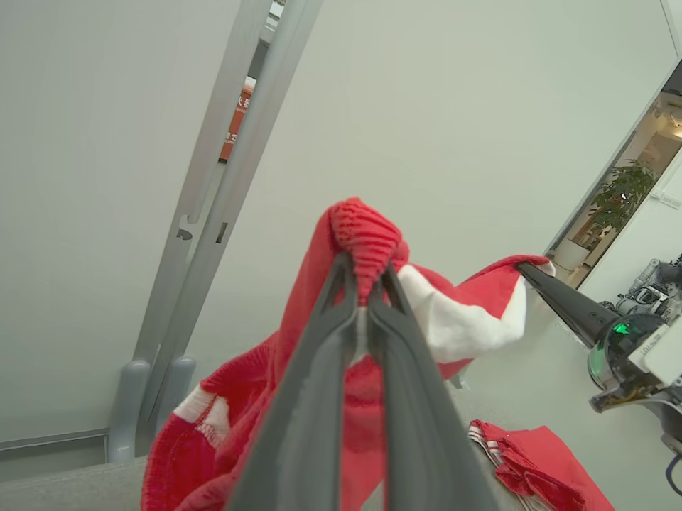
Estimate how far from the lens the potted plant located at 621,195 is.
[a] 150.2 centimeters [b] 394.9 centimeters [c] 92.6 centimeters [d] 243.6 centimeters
b
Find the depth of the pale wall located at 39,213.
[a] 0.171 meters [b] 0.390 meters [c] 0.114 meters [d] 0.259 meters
b
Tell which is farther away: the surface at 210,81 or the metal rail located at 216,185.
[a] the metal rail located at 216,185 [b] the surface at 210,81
a
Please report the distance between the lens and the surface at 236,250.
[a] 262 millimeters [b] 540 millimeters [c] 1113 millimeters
b
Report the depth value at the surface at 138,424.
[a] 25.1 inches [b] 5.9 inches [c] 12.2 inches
a
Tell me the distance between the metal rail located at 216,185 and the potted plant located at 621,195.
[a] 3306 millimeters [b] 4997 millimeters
b
